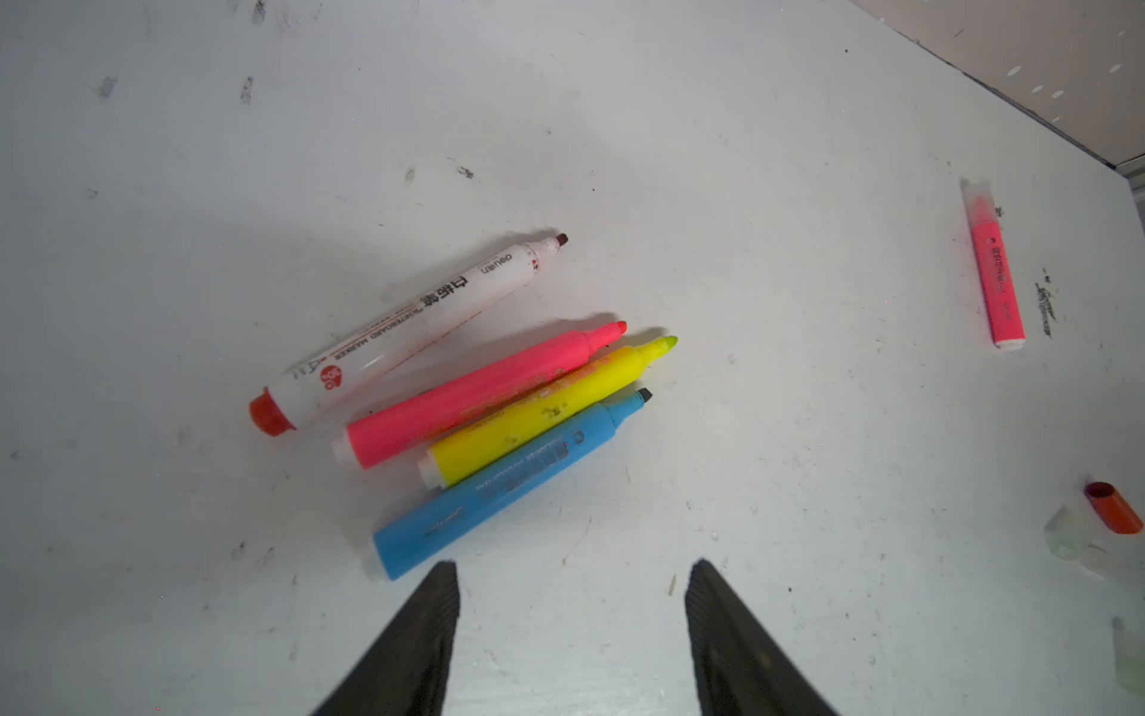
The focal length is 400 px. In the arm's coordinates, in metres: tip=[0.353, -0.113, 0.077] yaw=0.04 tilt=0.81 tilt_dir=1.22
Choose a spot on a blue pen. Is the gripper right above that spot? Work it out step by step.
Blue pen: pixel (507, 484)
Going straight down, the gripper lands at: (502, 538)
Gap right in the picture ≈ -0.001 m
Gap up in the picture ≈ 0.019 m
Picture right, in the arm's axes = (cos(yaw), sin(yaw)) = (cos(0.04), sin(0.04)) = (0.999, 0.040)
Picture up, in the arm's axes = (-sin(yaw), cos(yaw)) = (-0.040, 0.999)
Move = gap right × picture right + gap up × picture up = -0.001 × (0.999, 0.040) + 0.019 × (-0.040, 0.999) = (-0.002, 0.019) m
Goal = tip + move = (0.353, -0.113) + (-0.002, 0.019) = (0.351, -0.094) m
Length of the move = √((-0.002)² + 0.019²) = 0.019 m
Lined up (within 0.02 m)? 0.019 < 0.02, so yes
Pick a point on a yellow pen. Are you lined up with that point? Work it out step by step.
Yellow pen: pixel (544, 412)
Going straight down, the gripper lands at: (502, 538)
Gap right in the picture ≈ 0.012 m
Gap up in the picture ≈ 0.044 m
Picture right, in the arm's axes = (cos(yaw), sin(yaw)) = (cos(0.04), sin(0.04)) = (0.999, 0.040)
Picture up, in the arm's axes = (-sin(yaw), cos(yaw)) = (-0.040, 0.999)
Move = gap right × picture right + gap up × picture up = 0.012 × (0.999, 0.040) + 0.044 × (-0.040, 0.999) = (0.010, 0.044) m
Goal = tip + move = (0.353, -0.113) + (0.010, 0.044) = (0.363, -0.069) m
Length of the move = √(0.010² + 0.044²) = 0.045 m
Lined up (within 0.02 m)? 0.045 ≥ 0.02, so no
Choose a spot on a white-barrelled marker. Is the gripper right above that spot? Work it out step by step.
White-barrelled marker: pixel (403, 323)
Going straight down, the gripper lands at: (502, 538)
Gap right in the picture ≈ -0.041 m
Gap up in the picture ≈ 0.071 m
Picture right, in the arm's axes = (cos(yaw), sin(yaw)) = (cos(0.04), sin(0.04)) = (0.999, 0.040)
Picture up, in the arm's axes = (-sin(yaw), cos(yaw)) = (-0.040, 0.999)
Move = gap right × picture right + gap up × picture up = -0.041 × (0.999, 0.040) + 0.071 × (-0.040, 0.999) = (-0.044, 0.069) m
Goal = tip + move = (0.353, -0.113) + (-0.044, 0.069) = (0.309, -0.044) m
Length of the move = √((-0.044)² + 0.069²) = 0.082 m
Lined up (within 0.02 m)? 0.082 ≥ 0.02, so no
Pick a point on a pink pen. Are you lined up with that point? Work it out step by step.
Pink pen: pixel (483, 391)
Going straight down, the gripper lands at: (502, 538)
Gap right in the picture ≈ -0.012 m
Gap up in the picture ≈ 0.051 m
Picture right, in the arm's axes = (cos(yaw), sin(yaw)) = (cos(0.04), sin(0.04)) = (0.999, 0.040)
Picture up, in the arm's axes = (-sin(yaw), cos(yaw)) = (-0.040, 0.999)
Move = gap right × picture right + gap up × picture up = -0.012 × (0.999, 0.040) + 0.051 × (-0.040, 0.999) = (-0.014, 0.050) m
Goal = tip + move = (0.353, -0.113) + (-0.014, 0.050) = (0.339, -0.063) m
Length of the move = √((-0.014)² + 0.050²) = 0.052 m
Lined up (within 0.02 m)? 0.052 ≥ 0.02, so no
